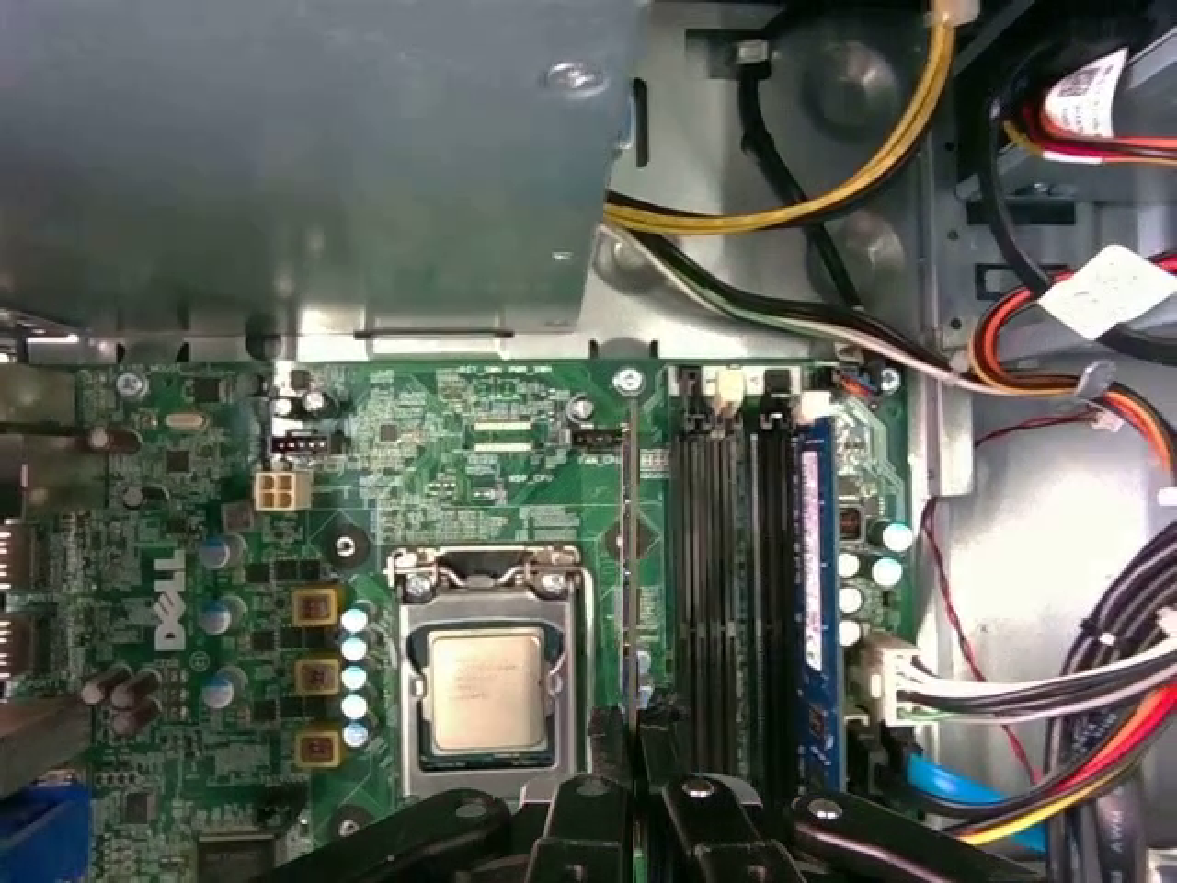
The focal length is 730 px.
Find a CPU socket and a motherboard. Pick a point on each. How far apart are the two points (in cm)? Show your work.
CPU socket: at (497, 642), depth ≈ 19.0 cm
Motherboard: at (333, 596), depth ≈ 18.7 cm
Offset across the image ≈ 4.4 cm
Depth offset = 19.0 - 18.7 = 0.3 cm
Total distance = √(offset across the image² + depth offset²) = √(4.4² + 0.3²) = 4.4 cm
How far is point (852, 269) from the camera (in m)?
0.21
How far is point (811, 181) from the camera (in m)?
0.21
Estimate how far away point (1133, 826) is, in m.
0.15
